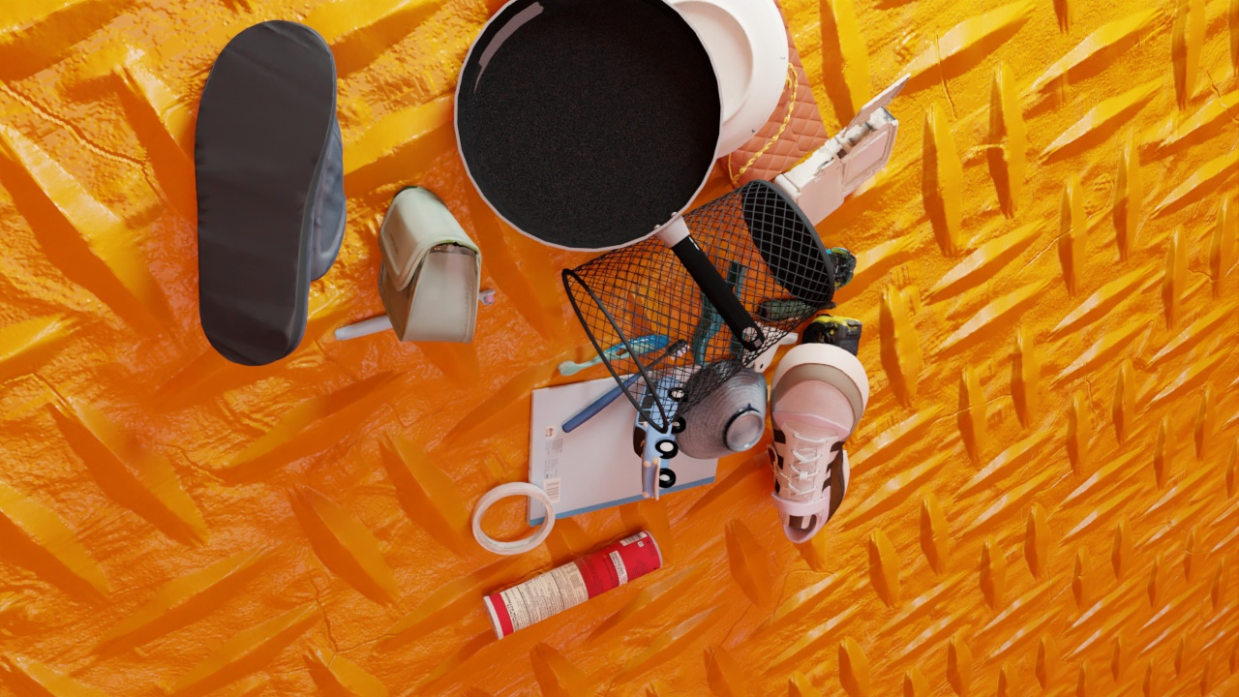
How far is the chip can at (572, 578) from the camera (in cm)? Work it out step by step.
Opposite edges: (490, 618), (658, 545)
Physical size across the line of sight ≈ 22.1 cm
Apparent size = √((658 - 490)² + (618 - 545)²) = 183 px
Focal length ≈ 890 px
Distance from the camera = focal length · physical size / apparent size = 890 · 22.1 / 183 = 107.5 cm
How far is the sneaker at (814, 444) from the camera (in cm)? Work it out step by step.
Opposite edges: (837, 346), (791, 542)
Physical size across the line of sight ≈ 24.0 cm
Apparent size = √((837 - 791)² + (542 - 346)²) = 201 px
Distance from the camera = focal length · physical size / apparent size = 890 · 24.0 / 201 = 106.3 cm
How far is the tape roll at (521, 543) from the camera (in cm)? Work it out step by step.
Opposite edges: (470, 518), (556, 518)
Physical size across the line of sight ≈ 9.6 cm
Apparent size = 556 - 470 = 86 px
Distance from the camera = focal length · physical size / apparent size = 890 · 9.6 / 86 = 99.3 cm
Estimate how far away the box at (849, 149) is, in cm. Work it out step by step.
Opposite edges: (775, 184), (908, 75)
Physical size across the line of sight ≈ 17.4 cm
Apparent size = √((908 - 775)² + (184 - 75)²) = 172 px
Distance from the camera = focal length · physical size / apparent size = 890 · 17.4 / 172 = 90.0 cm
